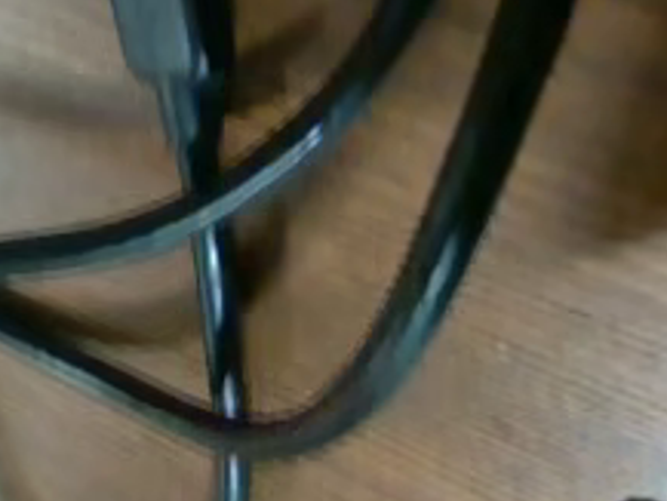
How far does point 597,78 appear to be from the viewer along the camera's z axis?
4.50 inches

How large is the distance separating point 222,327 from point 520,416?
4.0cm

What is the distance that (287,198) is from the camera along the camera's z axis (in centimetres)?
13.3

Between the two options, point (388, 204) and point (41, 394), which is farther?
point (41, 394)

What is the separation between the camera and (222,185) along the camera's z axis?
0.13 meters

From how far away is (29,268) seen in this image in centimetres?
14.3

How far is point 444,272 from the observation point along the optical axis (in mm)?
118

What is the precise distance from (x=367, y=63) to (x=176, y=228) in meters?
0.04

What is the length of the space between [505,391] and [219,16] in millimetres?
60

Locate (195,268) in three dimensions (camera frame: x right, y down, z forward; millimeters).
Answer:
(-20, 3, 142)

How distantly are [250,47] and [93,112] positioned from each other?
0.087 feet

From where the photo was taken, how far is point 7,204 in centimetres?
14.9

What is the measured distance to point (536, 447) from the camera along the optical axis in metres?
0.14

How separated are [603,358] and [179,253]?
0.187 feet

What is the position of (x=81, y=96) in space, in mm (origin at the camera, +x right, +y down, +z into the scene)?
(-35, -22, 136)

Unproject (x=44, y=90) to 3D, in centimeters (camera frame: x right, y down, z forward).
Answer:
(-4.1, -2.3, 13.8)

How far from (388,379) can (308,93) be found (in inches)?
1.44

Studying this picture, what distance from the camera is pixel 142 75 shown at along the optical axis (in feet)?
0.40

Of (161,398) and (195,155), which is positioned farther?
(161,398)

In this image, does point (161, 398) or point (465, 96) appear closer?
point (465, 96)

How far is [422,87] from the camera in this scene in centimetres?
12.1
